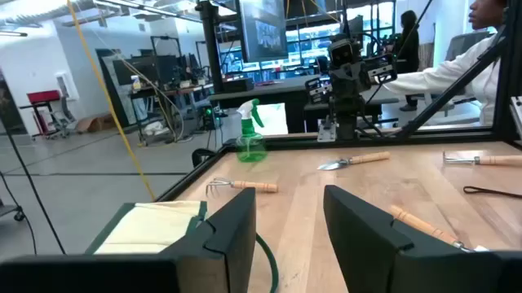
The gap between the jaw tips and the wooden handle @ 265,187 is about 426 millimeters.
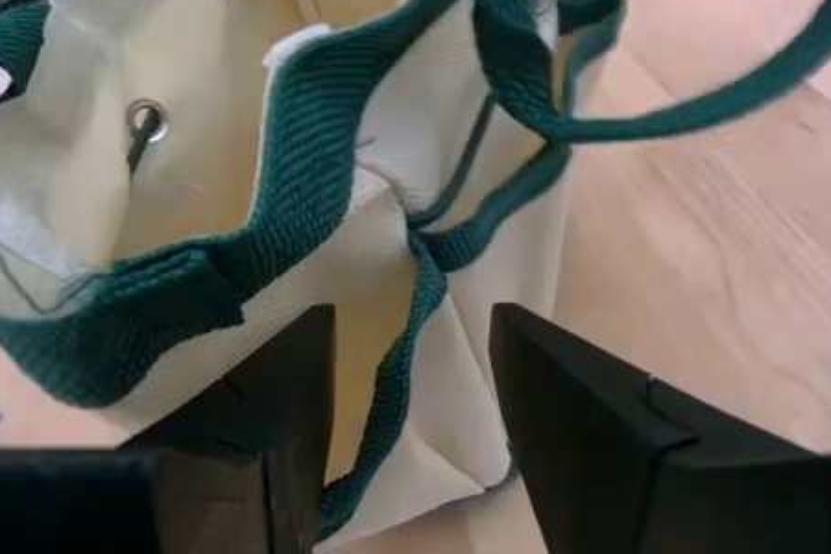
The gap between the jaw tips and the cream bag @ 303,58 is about 51 millimeters.
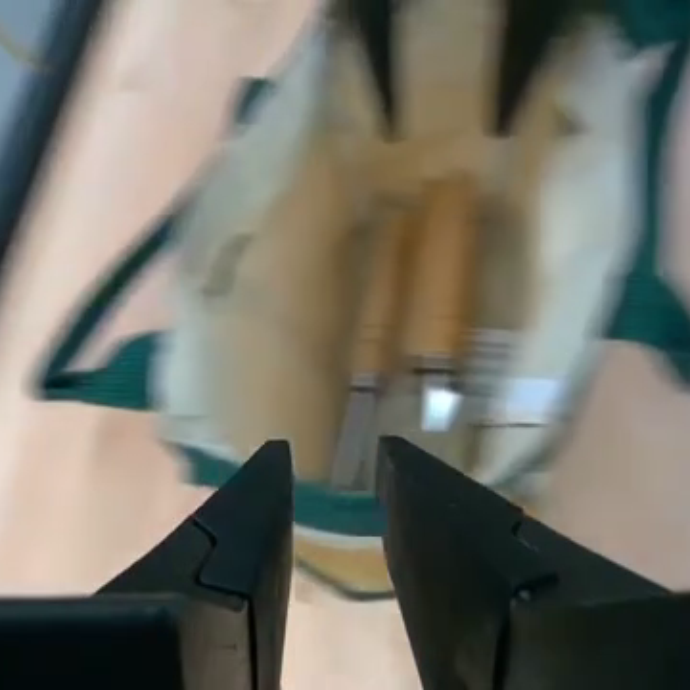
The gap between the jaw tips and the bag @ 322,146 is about 163 millimeters.
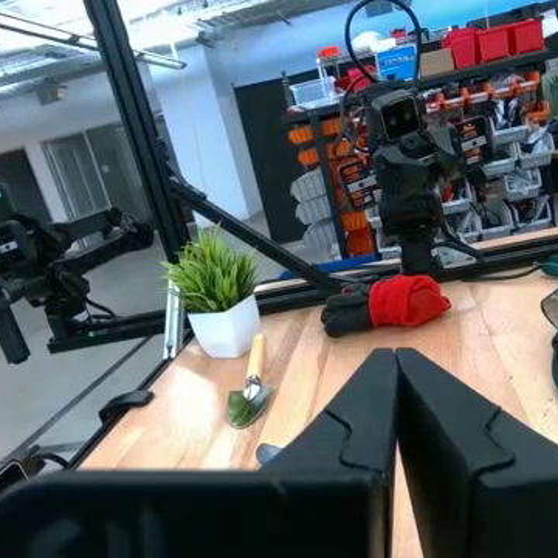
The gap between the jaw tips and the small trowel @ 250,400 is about 423 millimeters.
